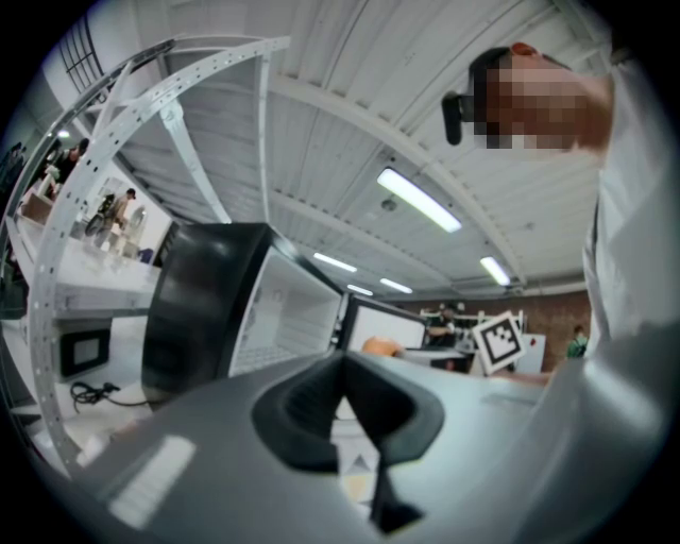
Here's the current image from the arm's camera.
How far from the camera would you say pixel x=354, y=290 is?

That's 5.09 m.

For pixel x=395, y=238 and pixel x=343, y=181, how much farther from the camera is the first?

By about 1.04 m.

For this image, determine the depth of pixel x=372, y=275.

4.79 m, roughly.

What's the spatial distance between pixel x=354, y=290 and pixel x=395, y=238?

Close to 2.44 m.

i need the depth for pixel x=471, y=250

It's about 2.60 m away.

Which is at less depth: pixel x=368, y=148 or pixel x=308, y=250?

Should be pixel x=368, y=148.

